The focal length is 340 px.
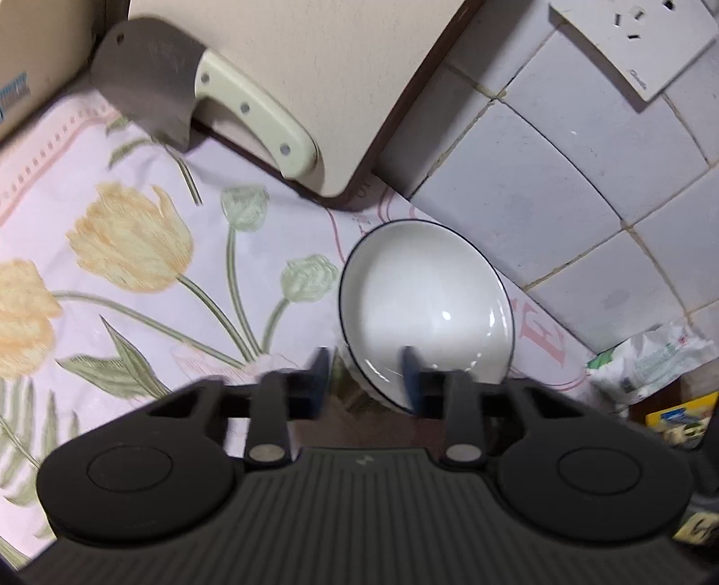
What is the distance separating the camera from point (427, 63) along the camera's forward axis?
0.510 ft

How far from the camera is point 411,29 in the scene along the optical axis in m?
0.14

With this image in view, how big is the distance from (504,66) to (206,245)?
230 mm

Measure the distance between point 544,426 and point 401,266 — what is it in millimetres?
145

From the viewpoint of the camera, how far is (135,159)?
0.661 ft

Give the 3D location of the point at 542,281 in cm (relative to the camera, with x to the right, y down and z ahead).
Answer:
(17.8, 0.4, 29.7)

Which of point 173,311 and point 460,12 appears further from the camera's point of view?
point 173,311

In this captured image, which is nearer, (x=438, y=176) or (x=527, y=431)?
(x=527, y=431)

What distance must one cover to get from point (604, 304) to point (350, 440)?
0.28 m

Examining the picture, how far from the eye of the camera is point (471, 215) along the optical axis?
28.0 cm

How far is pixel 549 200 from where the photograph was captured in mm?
232

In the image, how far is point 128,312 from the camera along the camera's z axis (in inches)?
6.66

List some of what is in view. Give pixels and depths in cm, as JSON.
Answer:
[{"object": "cutting board", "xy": [324, 81], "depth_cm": 18.0}, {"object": "flowered cloth", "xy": [135, 252], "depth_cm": 18.3}]

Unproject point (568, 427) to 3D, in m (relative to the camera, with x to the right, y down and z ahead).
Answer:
(0.048, 0.035, 0.061)

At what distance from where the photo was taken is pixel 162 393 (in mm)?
161

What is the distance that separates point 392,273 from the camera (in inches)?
7.81

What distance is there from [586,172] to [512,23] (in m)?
0.12

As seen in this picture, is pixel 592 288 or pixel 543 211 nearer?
pixel 543 211
